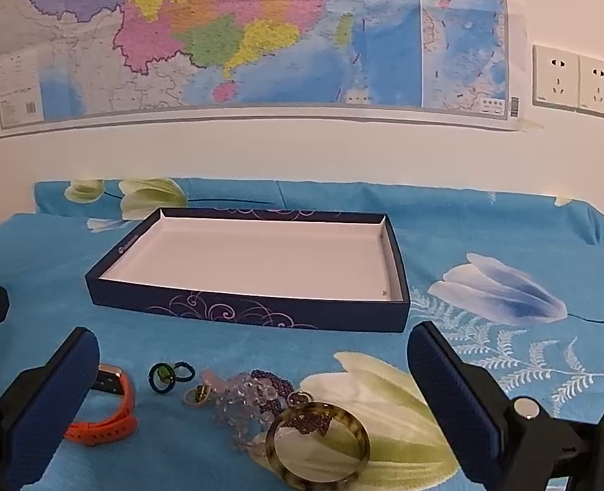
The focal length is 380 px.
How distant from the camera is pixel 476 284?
14.56 inches

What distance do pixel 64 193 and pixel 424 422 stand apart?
25.41 inches

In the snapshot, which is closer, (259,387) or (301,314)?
(259,387)

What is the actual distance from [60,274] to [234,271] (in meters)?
0.205

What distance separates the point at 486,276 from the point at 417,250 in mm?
91

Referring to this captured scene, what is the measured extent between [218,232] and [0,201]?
56.5 centimetres

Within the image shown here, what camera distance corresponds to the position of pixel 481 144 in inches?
19.43

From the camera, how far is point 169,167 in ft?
1.833

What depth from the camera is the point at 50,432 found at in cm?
6.7

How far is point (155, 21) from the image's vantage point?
1.510ft

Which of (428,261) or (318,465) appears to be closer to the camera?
(318,465)

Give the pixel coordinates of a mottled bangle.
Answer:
[319, 447]

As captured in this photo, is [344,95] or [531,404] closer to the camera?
[531,404]

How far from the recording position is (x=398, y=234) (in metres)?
0.477

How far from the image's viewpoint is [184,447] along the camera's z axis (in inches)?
7.95

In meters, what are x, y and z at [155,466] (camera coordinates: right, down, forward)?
(-0.082, 0.133, 0.186)

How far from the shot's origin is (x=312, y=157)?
53.1 cm

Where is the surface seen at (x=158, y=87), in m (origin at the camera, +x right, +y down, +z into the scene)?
(-0.211, -0.238, 0.506)
